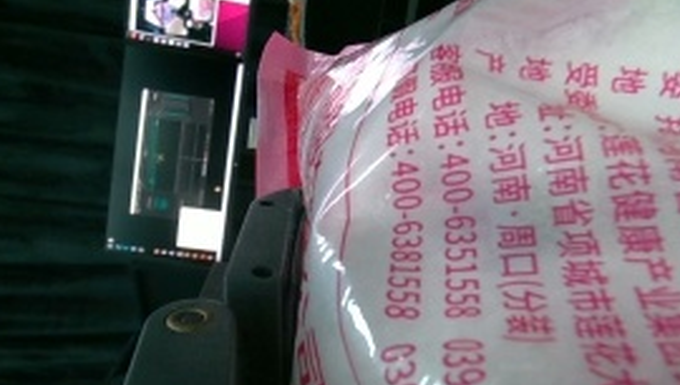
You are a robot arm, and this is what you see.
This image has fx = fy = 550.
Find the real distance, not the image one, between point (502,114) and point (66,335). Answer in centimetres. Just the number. 220
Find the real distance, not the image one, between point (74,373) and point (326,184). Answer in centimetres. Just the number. 221
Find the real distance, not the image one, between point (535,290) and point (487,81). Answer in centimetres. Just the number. 4
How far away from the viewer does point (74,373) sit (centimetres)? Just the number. 197
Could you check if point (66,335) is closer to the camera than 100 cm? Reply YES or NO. NO
